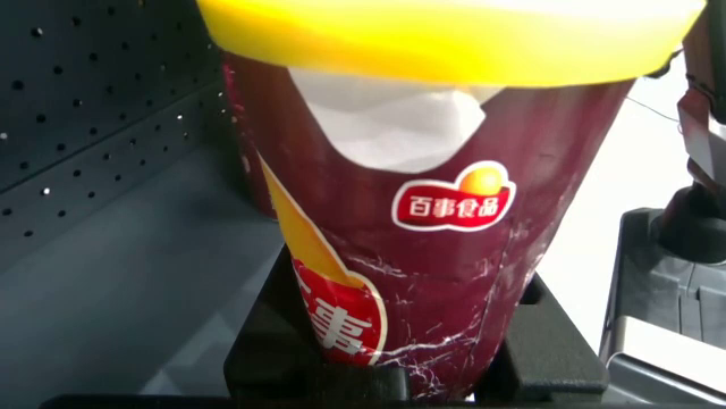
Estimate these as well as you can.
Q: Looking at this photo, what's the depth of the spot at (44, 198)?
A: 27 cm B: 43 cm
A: A
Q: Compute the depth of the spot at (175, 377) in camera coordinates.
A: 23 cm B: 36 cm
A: A
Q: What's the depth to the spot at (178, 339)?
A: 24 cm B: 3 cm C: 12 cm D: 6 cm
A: A
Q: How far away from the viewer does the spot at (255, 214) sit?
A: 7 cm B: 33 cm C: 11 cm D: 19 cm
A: B
